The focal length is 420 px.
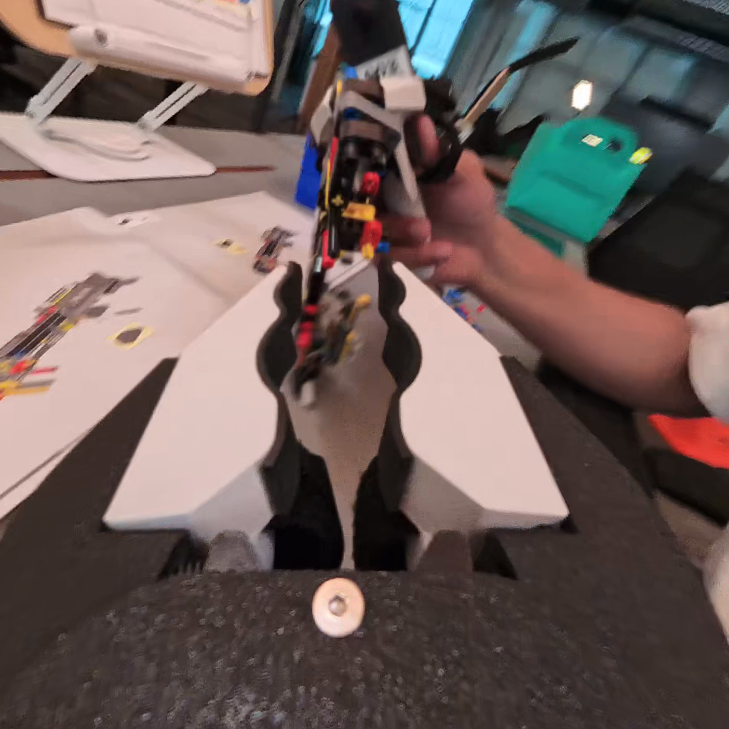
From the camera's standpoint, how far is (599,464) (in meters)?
0.076

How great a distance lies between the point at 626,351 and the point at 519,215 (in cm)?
103.0

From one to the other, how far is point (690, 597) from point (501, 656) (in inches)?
1.15

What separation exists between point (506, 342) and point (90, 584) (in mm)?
496

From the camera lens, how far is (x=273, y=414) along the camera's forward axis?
0.081m

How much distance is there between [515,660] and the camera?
0.051 m

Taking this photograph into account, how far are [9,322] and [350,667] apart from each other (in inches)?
11.08

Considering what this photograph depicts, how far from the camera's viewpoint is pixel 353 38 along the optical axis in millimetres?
262

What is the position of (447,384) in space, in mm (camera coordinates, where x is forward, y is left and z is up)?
(90, -17, -3)

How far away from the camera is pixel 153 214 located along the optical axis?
394 mm

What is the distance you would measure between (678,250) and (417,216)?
1.285 m

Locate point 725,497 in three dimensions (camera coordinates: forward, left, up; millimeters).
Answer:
(463, -364, -126)

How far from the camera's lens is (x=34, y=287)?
256 mm

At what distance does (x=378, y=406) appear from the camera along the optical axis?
0.322 m

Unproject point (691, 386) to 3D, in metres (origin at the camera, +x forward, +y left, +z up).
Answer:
(0.392, -0.289, -0.012)

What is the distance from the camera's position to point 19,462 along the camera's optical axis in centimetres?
18.4

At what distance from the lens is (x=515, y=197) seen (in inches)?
51.38
